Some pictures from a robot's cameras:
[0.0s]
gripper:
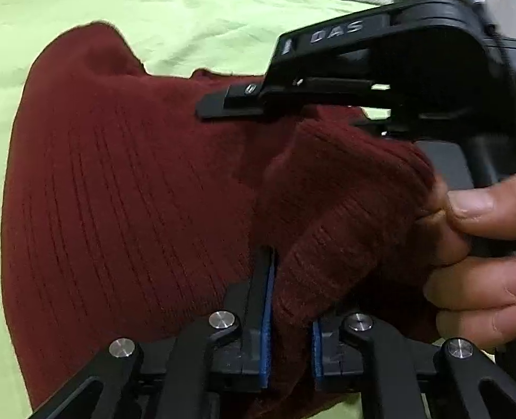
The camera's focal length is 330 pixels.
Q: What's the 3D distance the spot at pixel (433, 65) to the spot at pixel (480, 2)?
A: ~4.5 centimeters
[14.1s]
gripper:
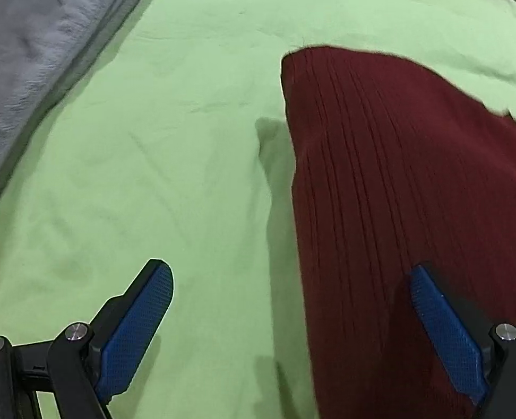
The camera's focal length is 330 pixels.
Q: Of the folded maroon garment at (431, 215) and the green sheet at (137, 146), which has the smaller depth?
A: The folded maroon garment
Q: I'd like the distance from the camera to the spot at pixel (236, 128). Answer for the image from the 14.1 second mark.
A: ~24.0 centimeters
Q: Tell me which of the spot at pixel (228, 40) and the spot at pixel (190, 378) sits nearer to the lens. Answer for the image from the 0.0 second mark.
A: The spot at pixel (190, 378)
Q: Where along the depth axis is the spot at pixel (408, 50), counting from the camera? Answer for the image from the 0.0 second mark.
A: ~9.1 centimeters
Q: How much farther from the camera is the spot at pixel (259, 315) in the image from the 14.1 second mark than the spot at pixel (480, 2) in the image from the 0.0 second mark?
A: 9.2 centimeters
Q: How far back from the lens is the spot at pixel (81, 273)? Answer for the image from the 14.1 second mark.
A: ~19.2 centimeters
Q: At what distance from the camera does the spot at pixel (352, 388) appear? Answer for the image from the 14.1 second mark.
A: ~11.3 centimeters
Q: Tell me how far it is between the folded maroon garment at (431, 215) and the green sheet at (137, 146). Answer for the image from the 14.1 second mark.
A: ~20.5 centimeters
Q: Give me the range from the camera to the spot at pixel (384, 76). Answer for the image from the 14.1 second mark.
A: ~18.2 centimeters
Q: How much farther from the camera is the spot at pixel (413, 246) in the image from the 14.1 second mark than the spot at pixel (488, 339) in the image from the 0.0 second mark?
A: 4.1 centimeters
